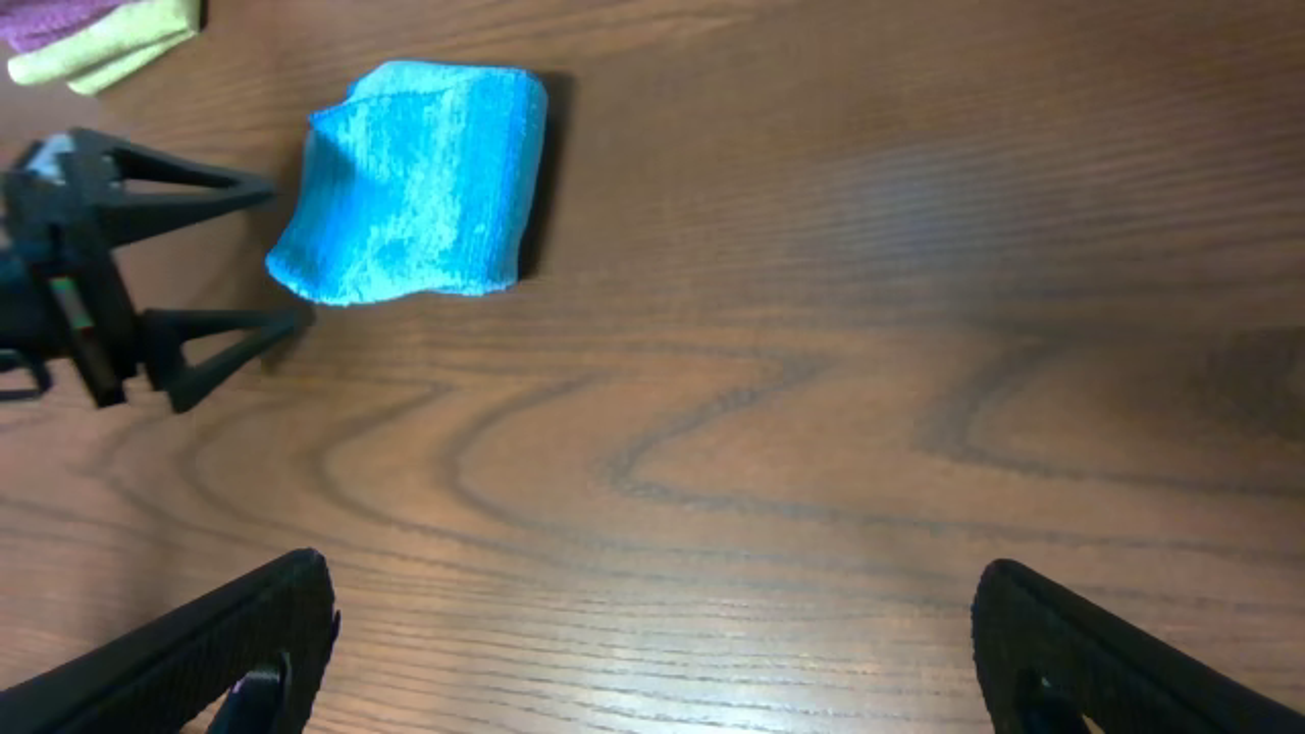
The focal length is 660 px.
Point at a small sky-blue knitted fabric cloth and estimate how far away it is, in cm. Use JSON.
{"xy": [404, 227], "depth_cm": 34.0}
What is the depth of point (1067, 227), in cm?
25.2
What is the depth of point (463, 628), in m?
0.315
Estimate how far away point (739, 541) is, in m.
0.273
